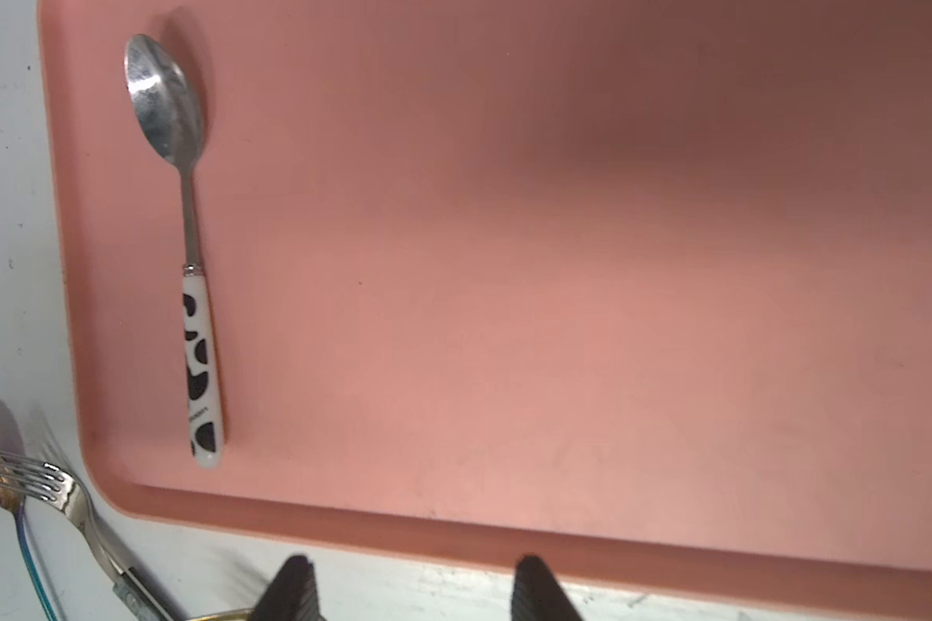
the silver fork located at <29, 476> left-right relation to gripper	left
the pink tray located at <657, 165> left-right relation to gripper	right
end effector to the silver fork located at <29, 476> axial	16.0 cm
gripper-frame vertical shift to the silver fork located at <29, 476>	14.0 cm down
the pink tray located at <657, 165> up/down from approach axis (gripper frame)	4.2 cm up
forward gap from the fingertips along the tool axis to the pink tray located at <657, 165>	11.3 cm
